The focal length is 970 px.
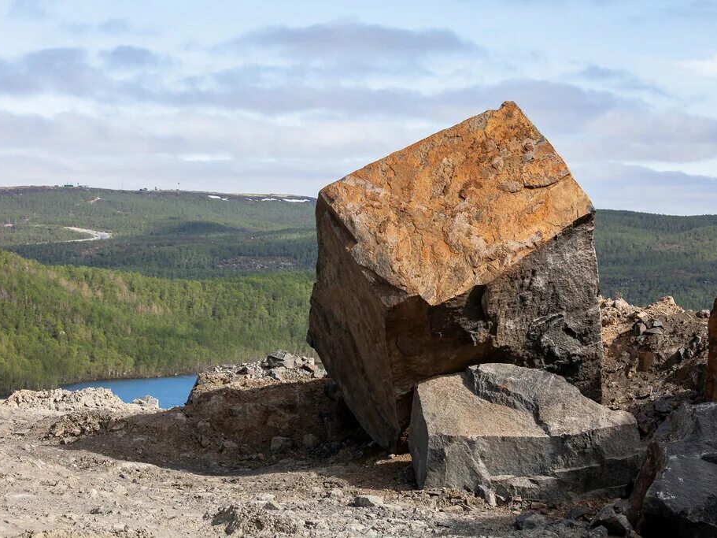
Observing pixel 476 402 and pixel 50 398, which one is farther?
pixel 50 398

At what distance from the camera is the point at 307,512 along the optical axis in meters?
8.48

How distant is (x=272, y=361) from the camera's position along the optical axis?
1572 cm

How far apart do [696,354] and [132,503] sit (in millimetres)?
7397

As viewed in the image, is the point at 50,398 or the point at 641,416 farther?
the point at 50,398

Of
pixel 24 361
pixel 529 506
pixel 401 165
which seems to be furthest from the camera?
pixel 24 361

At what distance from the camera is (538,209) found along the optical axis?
1037cm

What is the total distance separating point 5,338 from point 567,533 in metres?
67.1

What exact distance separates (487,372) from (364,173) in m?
2.68

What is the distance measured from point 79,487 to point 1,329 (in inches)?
2551

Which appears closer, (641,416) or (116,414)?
(641,416)

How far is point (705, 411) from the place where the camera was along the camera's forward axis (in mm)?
8107

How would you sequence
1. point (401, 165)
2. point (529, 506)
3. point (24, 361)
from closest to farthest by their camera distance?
point (529, 506) → point (401, 165) → point (24, 361)

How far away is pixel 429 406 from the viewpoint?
9447 mm

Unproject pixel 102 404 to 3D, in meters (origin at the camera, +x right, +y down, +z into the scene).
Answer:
(-4.16, 2.20, 15.69)

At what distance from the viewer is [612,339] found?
1344 cm

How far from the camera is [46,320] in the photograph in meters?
73.6

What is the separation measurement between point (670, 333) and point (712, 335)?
2292mm

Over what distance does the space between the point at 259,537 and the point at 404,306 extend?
295cm

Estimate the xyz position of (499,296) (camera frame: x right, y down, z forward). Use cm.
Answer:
(146, 29, 1002)

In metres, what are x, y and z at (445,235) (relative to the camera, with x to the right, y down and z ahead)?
(0.92, -0.35, 10.24)

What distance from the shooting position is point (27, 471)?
1063 centimetres

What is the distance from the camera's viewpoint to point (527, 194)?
34.6 feet
